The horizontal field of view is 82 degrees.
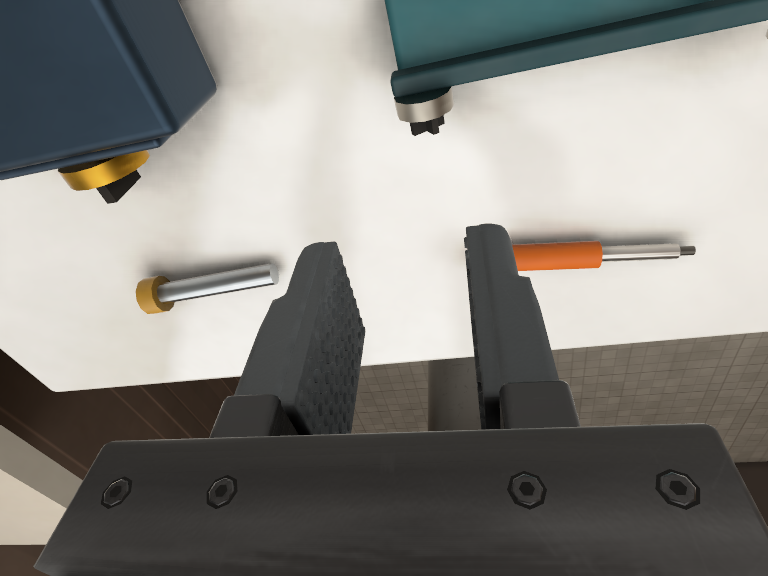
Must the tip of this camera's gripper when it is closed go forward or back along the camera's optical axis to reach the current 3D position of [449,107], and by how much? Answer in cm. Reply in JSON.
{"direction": "forward", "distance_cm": 6.3}

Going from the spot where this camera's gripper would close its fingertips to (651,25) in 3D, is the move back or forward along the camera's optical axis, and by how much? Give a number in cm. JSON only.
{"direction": "forward", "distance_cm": 4.2}

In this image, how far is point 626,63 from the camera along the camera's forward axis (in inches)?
8.77

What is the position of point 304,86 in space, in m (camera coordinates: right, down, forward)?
(-0.043, -0.110, 0.242)

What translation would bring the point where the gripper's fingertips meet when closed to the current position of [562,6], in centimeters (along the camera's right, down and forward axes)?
(6.4, -11.2, 4.8)

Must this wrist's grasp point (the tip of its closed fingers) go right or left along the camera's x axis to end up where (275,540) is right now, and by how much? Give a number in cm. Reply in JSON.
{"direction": "left", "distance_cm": 2.2}

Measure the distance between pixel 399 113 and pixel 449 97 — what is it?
0.074 ft

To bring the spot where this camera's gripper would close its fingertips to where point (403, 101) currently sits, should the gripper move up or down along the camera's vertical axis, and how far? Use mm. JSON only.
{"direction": "up", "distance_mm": 81}

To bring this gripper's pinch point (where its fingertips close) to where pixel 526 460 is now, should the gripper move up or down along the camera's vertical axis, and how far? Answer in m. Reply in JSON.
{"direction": "down", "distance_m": 0.024}

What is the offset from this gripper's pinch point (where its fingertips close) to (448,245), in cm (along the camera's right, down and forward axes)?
(3.7, -2.8, 17.6)

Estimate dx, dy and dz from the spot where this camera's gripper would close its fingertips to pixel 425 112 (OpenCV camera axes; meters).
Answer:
(0.010, -0.074, 0.060)

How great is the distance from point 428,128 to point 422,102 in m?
0.017

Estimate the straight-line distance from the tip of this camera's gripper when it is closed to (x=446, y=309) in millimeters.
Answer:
222

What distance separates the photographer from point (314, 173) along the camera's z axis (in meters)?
0.277

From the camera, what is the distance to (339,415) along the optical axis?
0.356 feet

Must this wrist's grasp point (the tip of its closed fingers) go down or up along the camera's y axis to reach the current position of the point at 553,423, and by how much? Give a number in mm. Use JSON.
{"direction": "down", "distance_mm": 22}

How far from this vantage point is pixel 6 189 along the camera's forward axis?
302 millimetres

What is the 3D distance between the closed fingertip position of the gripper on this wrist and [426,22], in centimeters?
12.4

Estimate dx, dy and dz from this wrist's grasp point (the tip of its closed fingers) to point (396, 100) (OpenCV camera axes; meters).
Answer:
(-0.002, -0.082, 0.066)

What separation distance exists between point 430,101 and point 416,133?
2.0 cm
